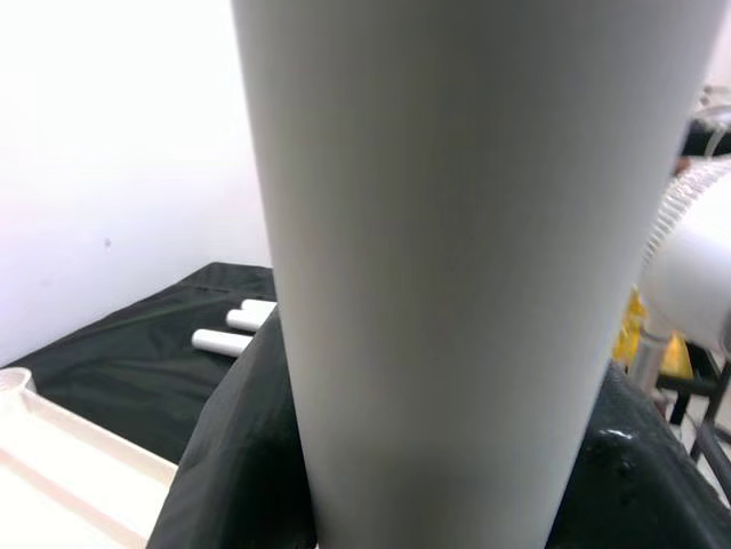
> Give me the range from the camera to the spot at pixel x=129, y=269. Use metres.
0.67 meters
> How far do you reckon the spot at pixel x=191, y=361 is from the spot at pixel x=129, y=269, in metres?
0.22 meters
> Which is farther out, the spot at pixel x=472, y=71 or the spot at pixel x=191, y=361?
the spot at pixel x=191, y=361
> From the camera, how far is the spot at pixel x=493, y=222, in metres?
0.04 meters
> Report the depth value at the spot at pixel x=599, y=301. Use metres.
0.05 meters
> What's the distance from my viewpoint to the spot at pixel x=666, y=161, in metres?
0.05 meters
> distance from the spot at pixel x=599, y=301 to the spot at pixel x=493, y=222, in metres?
0.02 meters
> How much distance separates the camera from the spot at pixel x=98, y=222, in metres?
0.60 meters
